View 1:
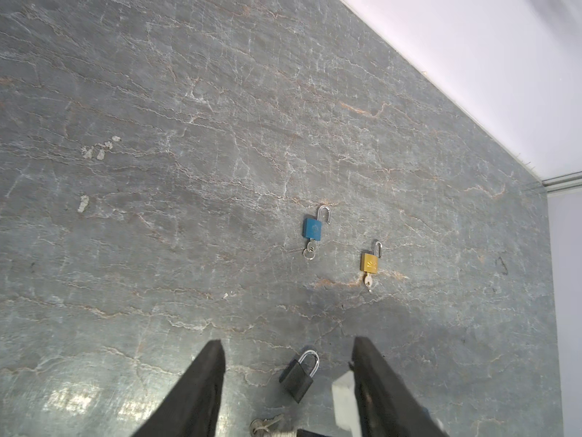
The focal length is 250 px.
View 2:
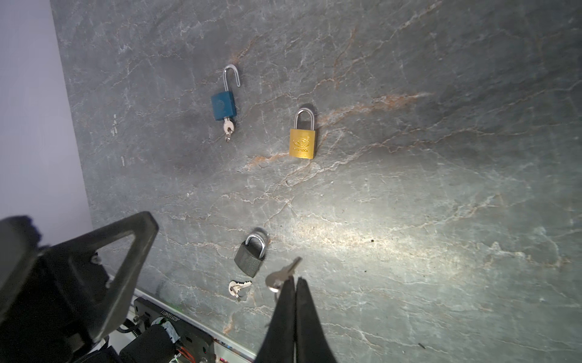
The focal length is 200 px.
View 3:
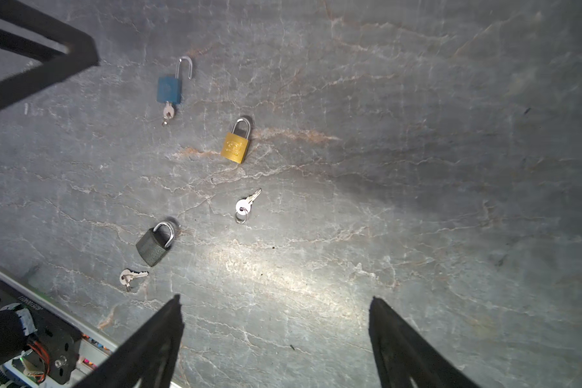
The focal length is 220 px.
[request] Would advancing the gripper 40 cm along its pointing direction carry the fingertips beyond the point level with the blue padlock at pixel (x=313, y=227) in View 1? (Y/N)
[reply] Y.
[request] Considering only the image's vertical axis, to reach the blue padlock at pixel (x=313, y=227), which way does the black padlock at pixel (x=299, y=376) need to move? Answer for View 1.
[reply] Up.
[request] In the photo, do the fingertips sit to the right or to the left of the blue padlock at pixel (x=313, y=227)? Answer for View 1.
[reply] Left.
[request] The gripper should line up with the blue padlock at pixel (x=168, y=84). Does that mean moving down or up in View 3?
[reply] Up.
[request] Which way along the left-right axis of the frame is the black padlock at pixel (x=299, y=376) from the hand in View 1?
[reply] Right.
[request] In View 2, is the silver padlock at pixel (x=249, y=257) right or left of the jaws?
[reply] Left.
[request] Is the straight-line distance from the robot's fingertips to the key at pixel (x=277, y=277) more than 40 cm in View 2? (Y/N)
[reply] N.
